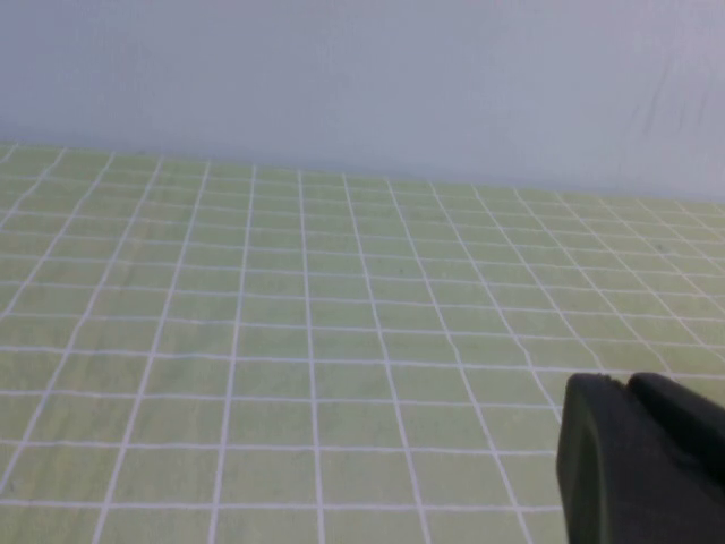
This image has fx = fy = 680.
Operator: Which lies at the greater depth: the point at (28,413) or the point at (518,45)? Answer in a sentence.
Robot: Of the point at (28,413) and the point at (518,45), the one with the larger depth is the point at (518,45).
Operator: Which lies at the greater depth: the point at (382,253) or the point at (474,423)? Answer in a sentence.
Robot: Of the point at (382,253) and the point at (474,423), the one with the larger depth is the point at (382,253).
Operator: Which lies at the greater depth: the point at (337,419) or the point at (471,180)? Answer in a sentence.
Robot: Of the point at (337,419) and the point at (471,180), the one with the larger depth is the point at (471,180).
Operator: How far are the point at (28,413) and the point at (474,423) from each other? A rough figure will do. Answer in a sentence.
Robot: Measured in 3D, the distance from the point at (28,413) to the point at (474,423) is 260 mm.
